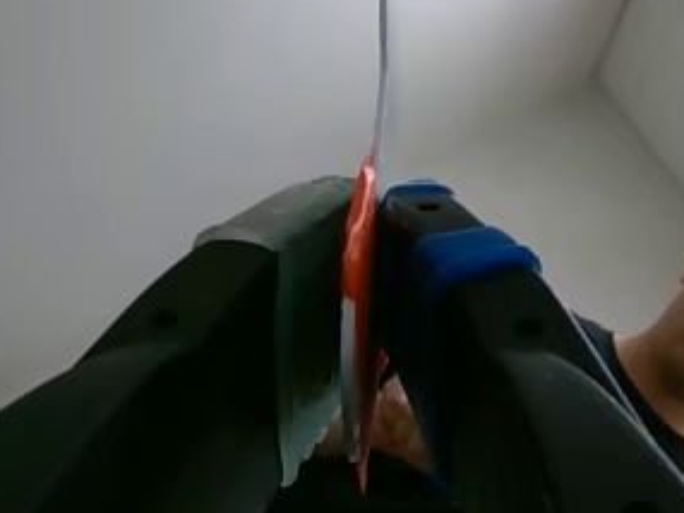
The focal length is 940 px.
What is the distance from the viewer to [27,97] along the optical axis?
150.5 cm

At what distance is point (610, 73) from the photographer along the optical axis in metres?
2.37

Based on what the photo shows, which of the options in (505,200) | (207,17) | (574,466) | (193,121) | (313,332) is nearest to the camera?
(574,466)

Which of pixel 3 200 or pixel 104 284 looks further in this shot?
pixel 104 284

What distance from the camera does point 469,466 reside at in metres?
0.10

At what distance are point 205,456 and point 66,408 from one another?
0.02 meters

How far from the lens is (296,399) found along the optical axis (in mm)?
113

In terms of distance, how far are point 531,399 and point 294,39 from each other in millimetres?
1669

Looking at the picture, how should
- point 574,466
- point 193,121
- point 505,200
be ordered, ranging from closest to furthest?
point 574,466 < point 193,121 < point 505,200

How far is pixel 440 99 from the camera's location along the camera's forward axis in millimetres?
2127

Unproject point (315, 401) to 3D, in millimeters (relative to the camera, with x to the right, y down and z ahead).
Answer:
(-3, 18, 120)

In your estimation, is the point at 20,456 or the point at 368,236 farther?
the point at 368,236

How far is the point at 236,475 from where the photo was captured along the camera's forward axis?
98 mm

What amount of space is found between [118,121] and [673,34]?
123.2 centimetres

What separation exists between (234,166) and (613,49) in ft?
3.38

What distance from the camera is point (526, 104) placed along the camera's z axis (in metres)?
2.37

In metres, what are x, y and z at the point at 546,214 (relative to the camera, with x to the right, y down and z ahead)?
(0.521, -0.107, 2.355)

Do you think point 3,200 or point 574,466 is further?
point 3,200

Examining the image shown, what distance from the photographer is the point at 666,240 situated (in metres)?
2.32

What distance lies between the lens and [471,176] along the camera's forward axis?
2388 mm

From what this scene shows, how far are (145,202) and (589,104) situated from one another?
47.06 inches

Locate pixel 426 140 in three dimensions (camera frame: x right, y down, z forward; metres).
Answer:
(0.206, -0.283, 2.260)

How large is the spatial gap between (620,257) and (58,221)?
132.3 cm
